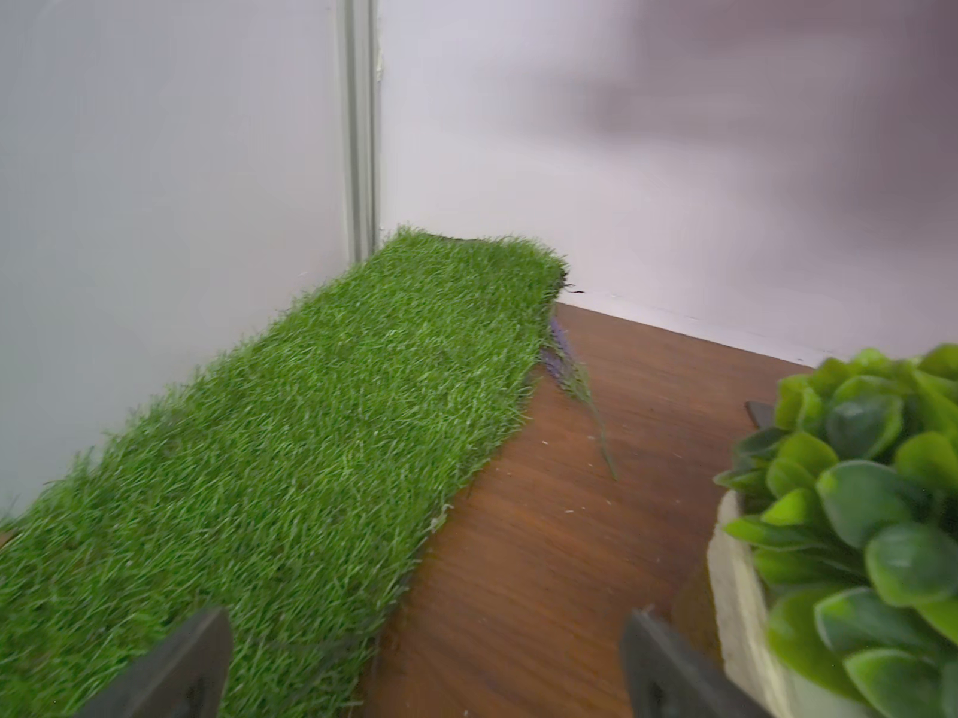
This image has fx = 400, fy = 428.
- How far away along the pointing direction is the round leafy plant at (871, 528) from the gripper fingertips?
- 18 millimeters
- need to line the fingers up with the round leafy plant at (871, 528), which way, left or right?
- right
